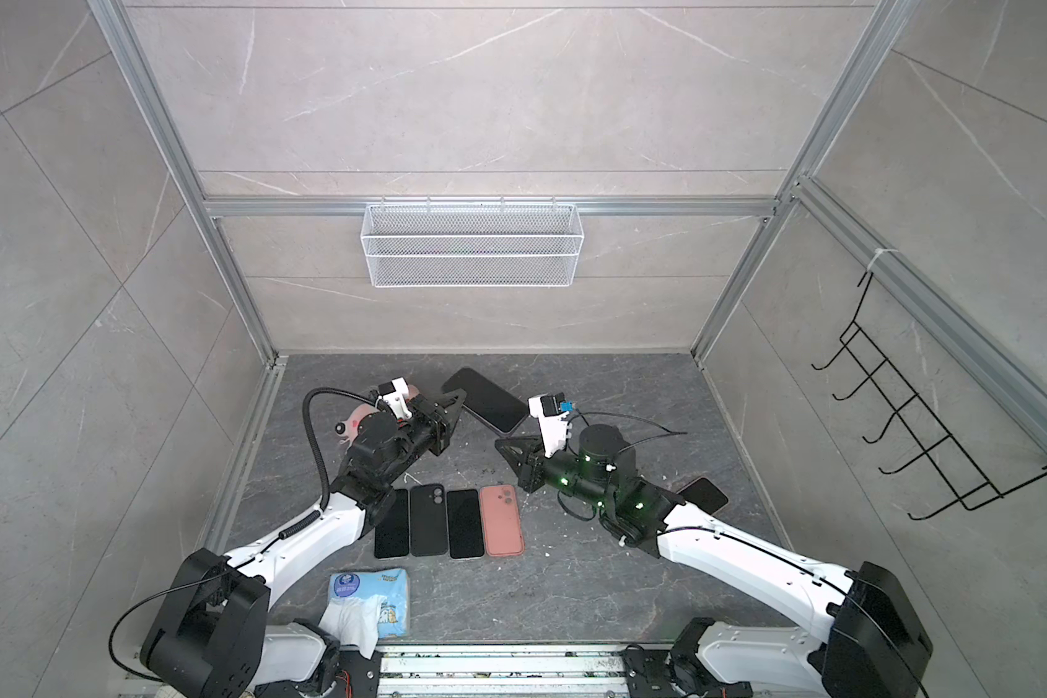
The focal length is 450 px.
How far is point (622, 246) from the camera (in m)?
1.031
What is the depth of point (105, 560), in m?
0.707
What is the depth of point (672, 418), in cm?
110.5
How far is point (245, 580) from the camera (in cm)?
44.7
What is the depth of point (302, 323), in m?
1.199
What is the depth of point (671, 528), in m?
0.545
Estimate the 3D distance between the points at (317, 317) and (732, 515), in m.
1.075
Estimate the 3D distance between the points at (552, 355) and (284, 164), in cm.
76.9
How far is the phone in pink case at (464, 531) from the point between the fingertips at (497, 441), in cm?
26.2
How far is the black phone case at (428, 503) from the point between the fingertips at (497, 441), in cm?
28.3
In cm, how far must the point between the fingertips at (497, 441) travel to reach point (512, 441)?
4.0
